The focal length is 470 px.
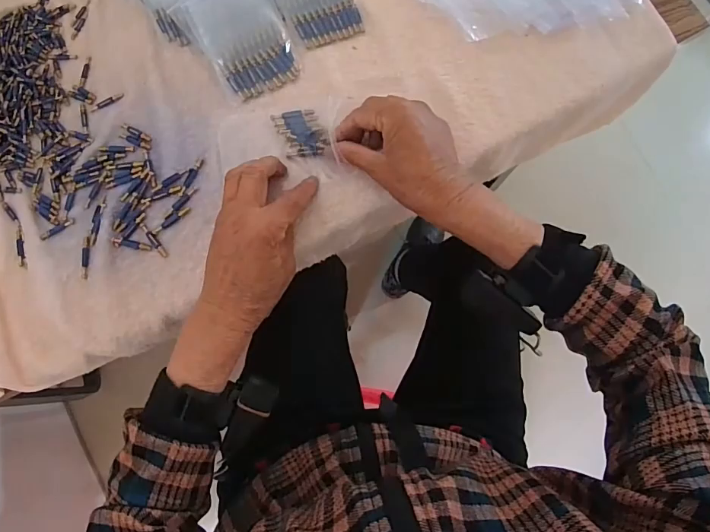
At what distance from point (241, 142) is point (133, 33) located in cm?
20.0

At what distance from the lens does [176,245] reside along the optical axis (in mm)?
385

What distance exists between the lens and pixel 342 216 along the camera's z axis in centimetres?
39.2

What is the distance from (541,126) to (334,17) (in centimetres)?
22.9

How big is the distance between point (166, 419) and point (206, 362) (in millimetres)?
56

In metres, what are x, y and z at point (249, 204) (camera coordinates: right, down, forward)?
(-0.078, -0.046, 0.342)

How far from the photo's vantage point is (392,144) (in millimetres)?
337

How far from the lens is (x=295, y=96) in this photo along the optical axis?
0.408m

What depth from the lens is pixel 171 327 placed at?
0.386m

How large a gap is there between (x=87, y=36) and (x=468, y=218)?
0.458 meters

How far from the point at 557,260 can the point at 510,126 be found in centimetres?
14.9

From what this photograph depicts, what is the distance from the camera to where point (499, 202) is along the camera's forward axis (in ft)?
1.125

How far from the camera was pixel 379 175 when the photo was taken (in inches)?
14.16

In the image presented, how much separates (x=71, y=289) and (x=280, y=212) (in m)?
0.217

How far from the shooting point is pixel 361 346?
44.56 inches

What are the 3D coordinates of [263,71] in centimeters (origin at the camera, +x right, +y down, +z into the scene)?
(-8.3, -18.1, 40.4)

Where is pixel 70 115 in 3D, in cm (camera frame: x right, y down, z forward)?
(-29.6, -15.6, 40.6)

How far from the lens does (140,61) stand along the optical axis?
1.365ft
